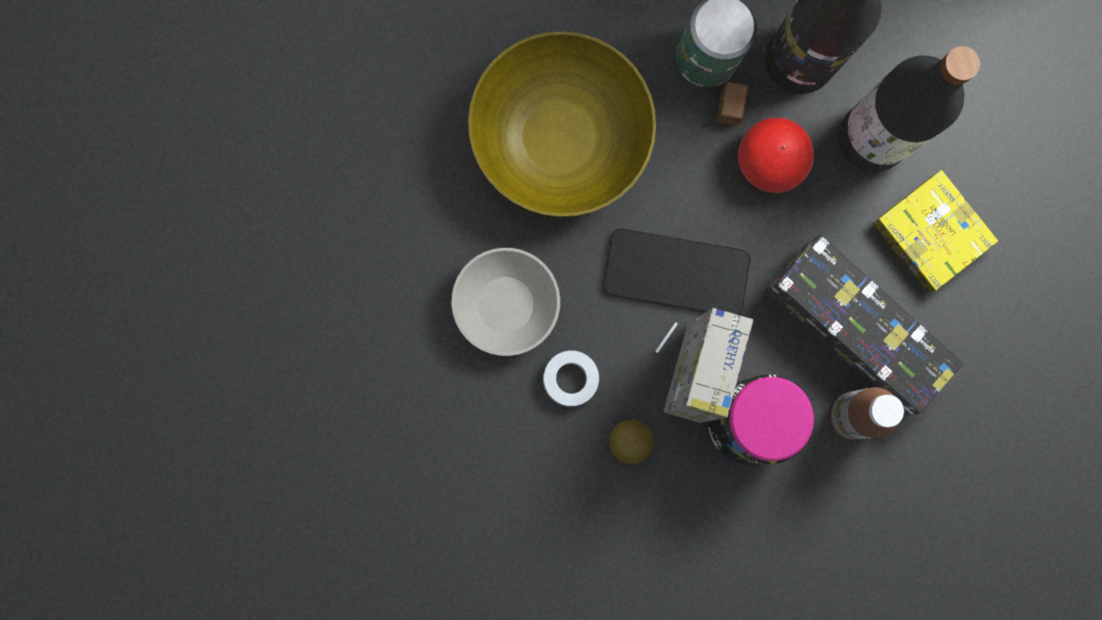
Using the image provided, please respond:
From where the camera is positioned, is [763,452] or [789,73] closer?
[763,452]

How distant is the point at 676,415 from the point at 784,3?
1.494 ft

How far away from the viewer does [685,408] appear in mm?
1466

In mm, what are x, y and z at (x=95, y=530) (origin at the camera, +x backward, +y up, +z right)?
(-1563, -222, -459)

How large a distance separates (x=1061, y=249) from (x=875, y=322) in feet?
0.803

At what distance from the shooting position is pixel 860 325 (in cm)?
155.3

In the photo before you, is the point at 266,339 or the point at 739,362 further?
the point at 266,339

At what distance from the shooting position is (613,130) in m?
1.621

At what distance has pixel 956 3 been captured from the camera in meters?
1.663

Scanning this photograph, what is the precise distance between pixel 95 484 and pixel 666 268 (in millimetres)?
623

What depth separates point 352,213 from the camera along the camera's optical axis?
5.277 ft

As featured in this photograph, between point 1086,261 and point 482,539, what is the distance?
700 mm

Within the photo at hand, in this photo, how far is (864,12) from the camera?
142.2 centimetres

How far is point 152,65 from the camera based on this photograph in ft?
5.295

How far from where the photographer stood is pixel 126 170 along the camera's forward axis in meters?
1.601

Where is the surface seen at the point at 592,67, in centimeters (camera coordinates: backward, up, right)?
(-160.9, 25.2, 4.3)
